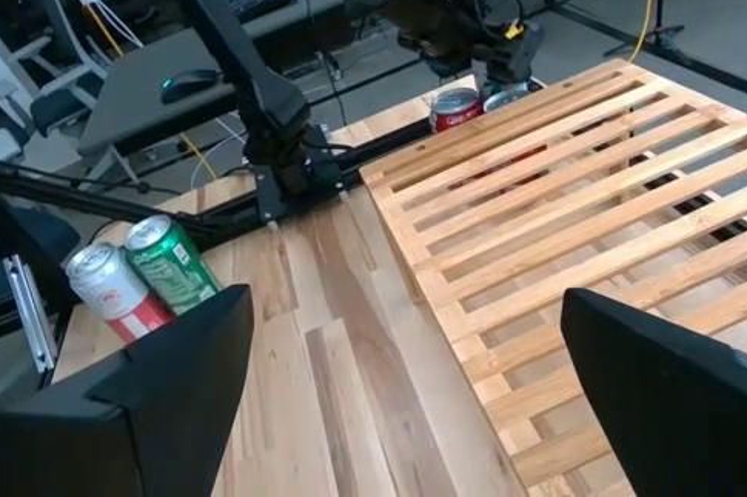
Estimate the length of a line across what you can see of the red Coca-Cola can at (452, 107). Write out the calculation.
Physical size ≈ 5.6 cm
Opposite edges: (430, 115), (479, 99)
Apparent size = √((479 - 430)² + (115 - 99)²) = 52 px
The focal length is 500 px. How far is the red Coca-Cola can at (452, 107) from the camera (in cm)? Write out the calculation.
Distance from the camera = focal length · physical size / apparent size = 500 · 5.6 / 52 = 53.8 cm
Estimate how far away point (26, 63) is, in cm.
295.0
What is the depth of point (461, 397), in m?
0.430
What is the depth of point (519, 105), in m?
0.434
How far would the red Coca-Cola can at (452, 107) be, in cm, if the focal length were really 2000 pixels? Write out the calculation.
Distance from the camera = focal length · physical size / apparent size = 2000 · 5.6 / 52 = 215.4 cm
